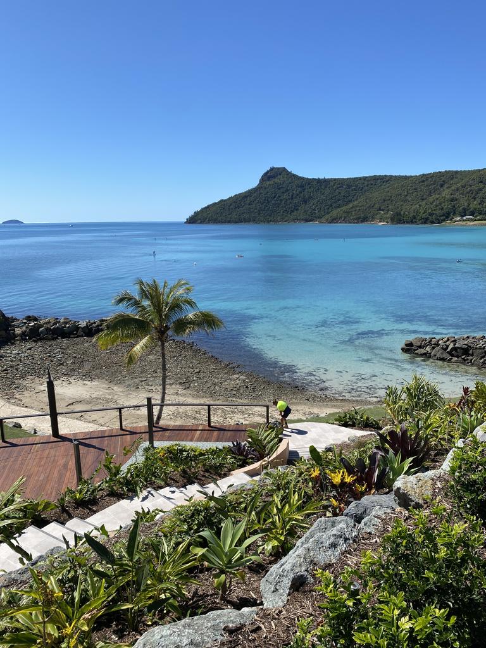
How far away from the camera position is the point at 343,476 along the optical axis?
537cm

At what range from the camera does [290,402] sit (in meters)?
20.5

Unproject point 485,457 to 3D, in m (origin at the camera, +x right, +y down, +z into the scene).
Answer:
(2.07, 1.14, 3.62)

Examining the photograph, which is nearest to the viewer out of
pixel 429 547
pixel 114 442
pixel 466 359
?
pixel 429 547

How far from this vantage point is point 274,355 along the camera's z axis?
28.0 meters

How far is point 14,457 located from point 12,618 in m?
7.47

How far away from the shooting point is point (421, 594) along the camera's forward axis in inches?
100

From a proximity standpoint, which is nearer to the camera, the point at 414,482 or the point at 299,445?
the point at 414,482

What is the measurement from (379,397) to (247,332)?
48.4ft

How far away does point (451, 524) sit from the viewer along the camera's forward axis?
11.7ft

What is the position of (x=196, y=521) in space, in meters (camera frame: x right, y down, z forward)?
(-0.53, 2.26, 4.87)

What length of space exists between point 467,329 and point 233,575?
111 ft

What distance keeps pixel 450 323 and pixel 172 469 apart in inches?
1288

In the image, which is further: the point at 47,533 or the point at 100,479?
the point at 100,479

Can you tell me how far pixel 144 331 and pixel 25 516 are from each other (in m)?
9.48

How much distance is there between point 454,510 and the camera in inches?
143

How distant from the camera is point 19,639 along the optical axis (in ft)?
9.82

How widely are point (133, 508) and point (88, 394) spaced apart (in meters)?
16.3

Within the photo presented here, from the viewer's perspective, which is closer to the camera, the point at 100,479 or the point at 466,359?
the point at 100,479

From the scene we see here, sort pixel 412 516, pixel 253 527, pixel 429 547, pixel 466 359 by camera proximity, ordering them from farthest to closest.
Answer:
pixel 466 359
pixel 253 527
pixel 412 516
pixel 429 547

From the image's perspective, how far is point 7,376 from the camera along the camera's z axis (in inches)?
955

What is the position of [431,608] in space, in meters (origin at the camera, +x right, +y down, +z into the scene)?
(1.01, 1.52, 2.28)

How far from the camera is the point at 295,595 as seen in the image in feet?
10.8
